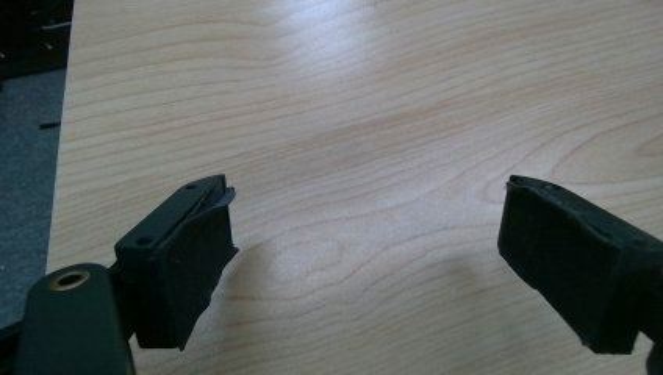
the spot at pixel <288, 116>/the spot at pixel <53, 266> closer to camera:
the spot at pixel <53, 266>
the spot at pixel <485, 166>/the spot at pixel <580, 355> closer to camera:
the spot at pixel <580, 355>
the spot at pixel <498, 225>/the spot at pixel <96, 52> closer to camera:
the spot at pixel <498, 225>
